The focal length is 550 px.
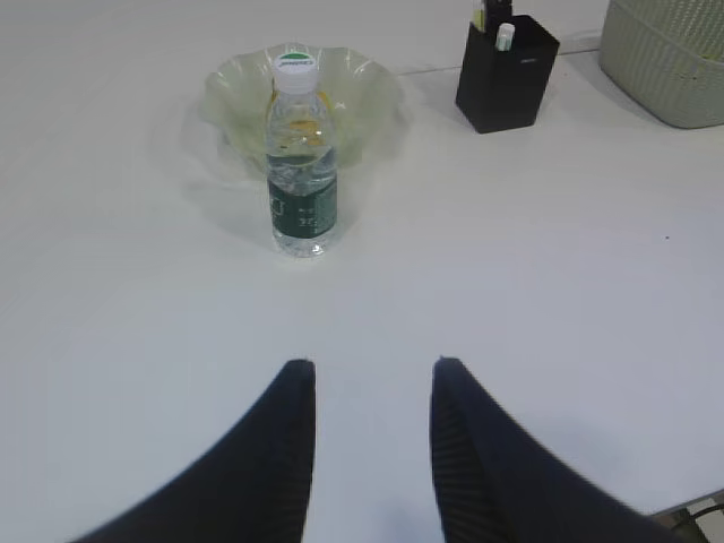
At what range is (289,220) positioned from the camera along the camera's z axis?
1.543 ft

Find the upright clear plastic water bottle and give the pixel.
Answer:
[302, 153]

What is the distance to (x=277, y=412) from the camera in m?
0.093

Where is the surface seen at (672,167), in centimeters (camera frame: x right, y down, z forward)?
(34.0, -9.4, 61.7)

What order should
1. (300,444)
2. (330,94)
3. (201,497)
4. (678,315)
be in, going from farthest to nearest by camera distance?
1. (330,94)
2. (678,315)
3. (300,444)
4. (201,497)

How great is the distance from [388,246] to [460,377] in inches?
16.31

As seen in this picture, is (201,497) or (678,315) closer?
(201,497)

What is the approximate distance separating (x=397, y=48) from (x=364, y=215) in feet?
1.141

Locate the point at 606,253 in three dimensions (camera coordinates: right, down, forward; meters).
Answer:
(0.228, 0.001, 0.523)

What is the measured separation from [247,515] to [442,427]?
0.049 meters

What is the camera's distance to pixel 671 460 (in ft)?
1.276

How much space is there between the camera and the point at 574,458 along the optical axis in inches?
15.25

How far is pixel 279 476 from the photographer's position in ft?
0.259

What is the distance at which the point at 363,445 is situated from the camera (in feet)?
1.276

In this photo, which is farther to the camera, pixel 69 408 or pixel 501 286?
pixel 501 286

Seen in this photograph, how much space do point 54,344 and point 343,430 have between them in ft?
0.775

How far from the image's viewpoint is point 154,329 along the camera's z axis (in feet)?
1.474

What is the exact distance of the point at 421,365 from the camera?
1.421 feet
